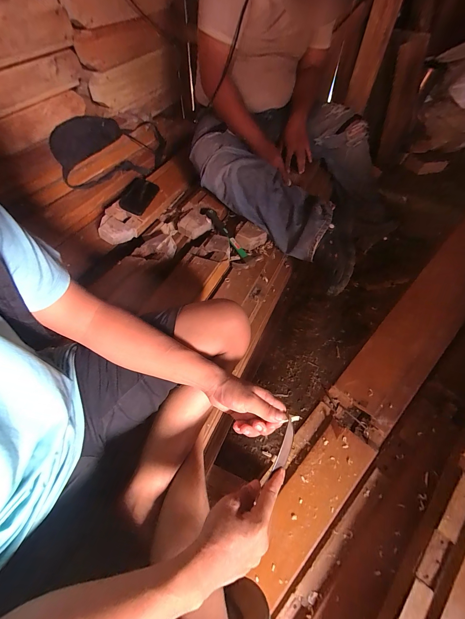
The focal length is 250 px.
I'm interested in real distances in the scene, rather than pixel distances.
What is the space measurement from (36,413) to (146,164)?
1076 mm

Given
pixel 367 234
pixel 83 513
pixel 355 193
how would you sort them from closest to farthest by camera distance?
pixel 83 513, pixel 355 193, pixel 367 234

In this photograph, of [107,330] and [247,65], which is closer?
[107,330]

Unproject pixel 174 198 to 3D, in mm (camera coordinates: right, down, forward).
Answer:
(-232, -443, 1007)

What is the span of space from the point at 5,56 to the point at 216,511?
125.7 centimetres

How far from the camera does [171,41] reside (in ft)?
4.25

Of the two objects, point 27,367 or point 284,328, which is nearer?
point 27,367

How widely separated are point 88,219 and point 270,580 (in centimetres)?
111.1

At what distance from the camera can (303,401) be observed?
87.5 centimetres

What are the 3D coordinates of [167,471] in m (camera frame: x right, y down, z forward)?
(-0.112, 0.278, 0.433)

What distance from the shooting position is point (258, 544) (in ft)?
1.02

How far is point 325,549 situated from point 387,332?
1.473 feet

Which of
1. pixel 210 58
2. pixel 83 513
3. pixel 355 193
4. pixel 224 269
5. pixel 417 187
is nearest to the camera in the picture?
pixel 83 513

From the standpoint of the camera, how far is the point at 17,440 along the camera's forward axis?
291 millimetres

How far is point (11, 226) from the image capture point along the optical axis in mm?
261

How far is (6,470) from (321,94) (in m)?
1.43

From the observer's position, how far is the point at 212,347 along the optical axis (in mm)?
428

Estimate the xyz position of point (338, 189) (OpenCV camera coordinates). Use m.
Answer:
(0.485, -0.551, 1.159)

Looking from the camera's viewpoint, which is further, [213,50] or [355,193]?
[355,193]

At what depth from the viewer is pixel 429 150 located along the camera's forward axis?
180.4cm

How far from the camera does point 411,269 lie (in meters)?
1.20

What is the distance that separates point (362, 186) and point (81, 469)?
1346mm

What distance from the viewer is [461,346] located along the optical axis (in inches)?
24.40
